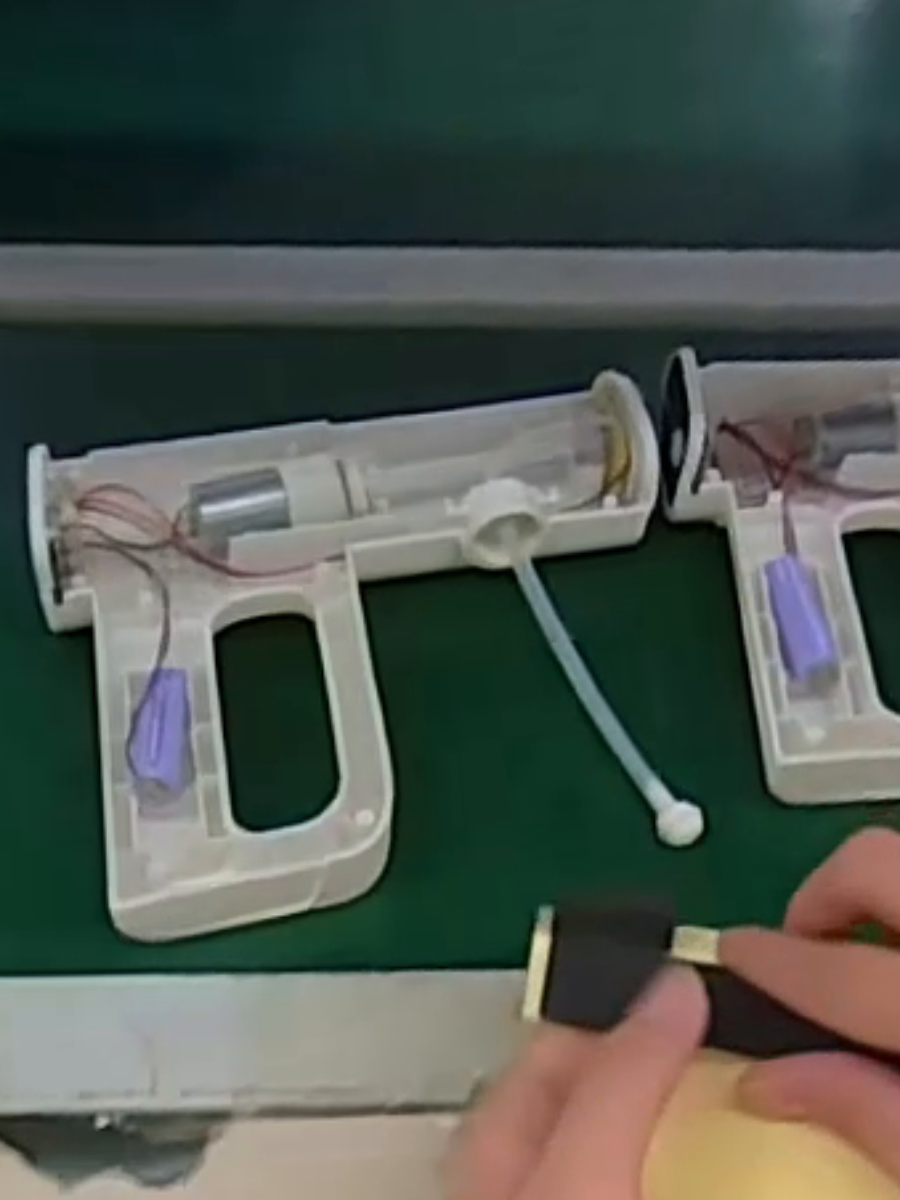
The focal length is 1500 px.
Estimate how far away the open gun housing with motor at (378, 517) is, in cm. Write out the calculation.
Opposite edges: (33, 572), (659, 487)
Real size ≈ 20.7 cm
Size in the image = sqrt((659 - 33)^2 + (572 - 487)^2) = 632 px
Distance = focal length * real size / size in the image = 1500 * 20.7 / 632 = 49.1 cm
